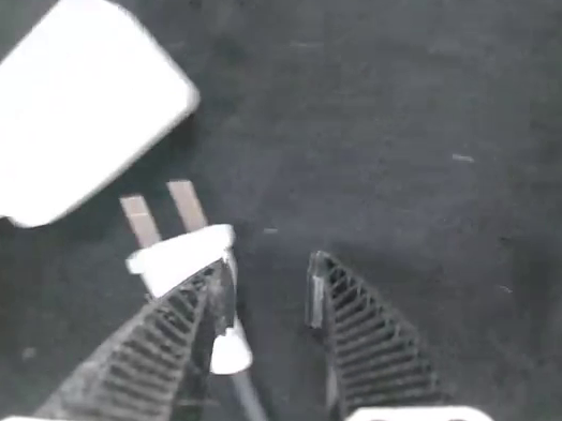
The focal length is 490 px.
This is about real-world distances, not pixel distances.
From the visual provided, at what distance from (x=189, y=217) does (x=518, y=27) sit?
0.09 meters

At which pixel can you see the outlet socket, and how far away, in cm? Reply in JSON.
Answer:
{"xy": [70, 109], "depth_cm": 10.4}

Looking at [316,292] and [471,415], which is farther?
[316,292]

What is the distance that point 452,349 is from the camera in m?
0.14

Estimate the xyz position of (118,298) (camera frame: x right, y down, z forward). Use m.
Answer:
(-0.045, 0.025, 0.135)

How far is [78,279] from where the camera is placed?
0.438 feet

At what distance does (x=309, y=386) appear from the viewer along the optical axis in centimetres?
14.1

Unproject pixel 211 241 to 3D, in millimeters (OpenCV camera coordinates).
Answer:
(-18, 8, 123)

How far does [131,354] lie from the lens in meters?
0.09

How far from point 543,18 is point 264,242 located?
8.8 centimetres

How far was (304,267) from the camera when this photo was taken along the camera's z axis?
0.438 feet

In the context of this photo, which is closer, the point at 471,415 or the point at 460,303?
the point at 471,415

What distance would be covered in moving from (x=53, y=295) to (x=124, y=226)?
0.03 metres

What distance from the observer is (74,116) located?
104mm

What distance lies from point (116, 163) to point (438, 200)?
0.267 feet

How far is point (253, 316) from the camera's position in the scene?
13.6cm

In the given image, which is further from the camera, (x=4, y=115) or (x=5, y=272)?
(x=5, y=272)

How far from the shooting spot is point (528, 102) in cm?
12.4
